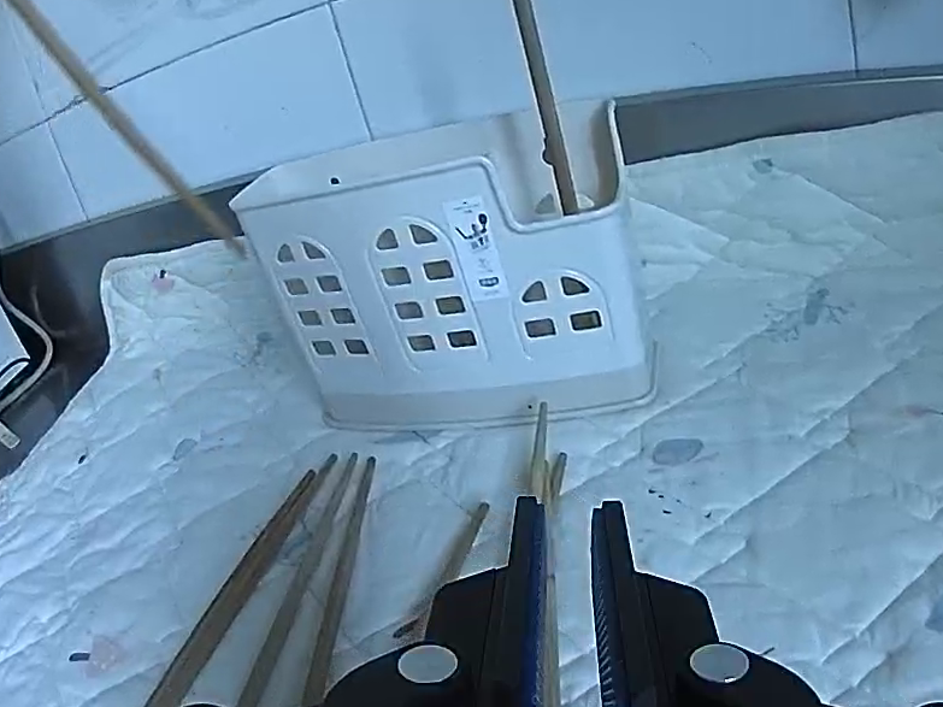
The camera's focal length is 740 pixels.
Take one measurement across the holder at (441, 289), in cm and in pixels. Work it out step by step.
Physical size ≈ 15.6 cm
Opposite edges: (418, 133), (473, 424)
Size in the image = √((473 - 418)² + (424 - 133)²) = 296 px
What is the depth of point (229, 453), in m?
0.412
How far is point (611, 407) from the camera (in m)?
0.373
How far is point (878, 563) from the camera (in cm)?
25.2
